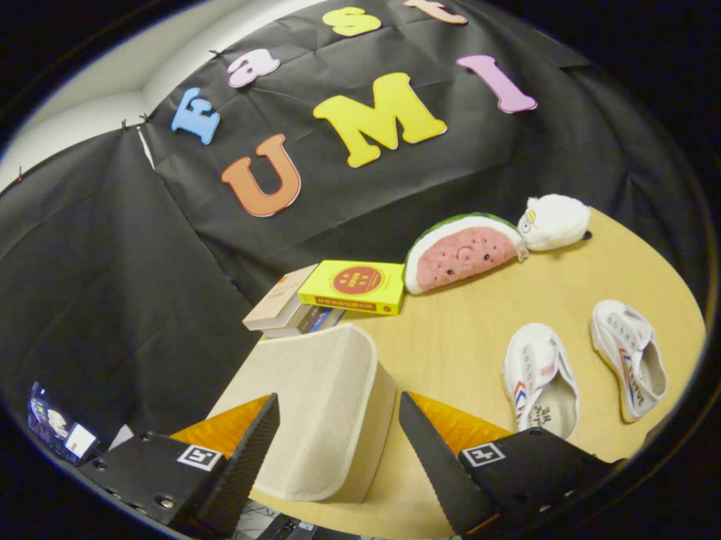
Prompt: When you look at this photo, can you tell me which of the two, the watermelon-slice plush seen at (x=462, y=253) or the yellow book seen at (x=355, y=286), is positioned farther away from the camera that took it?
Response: yellow book

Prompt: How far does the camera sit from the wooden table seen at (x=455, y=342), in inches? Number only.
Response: 16.3

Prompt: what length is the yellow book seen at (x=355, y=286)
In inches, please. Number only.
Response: 10.6

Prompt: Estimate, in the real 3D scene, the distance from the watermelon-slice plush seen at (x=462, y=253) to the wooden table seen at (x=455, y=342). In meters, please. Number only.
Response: 0.229

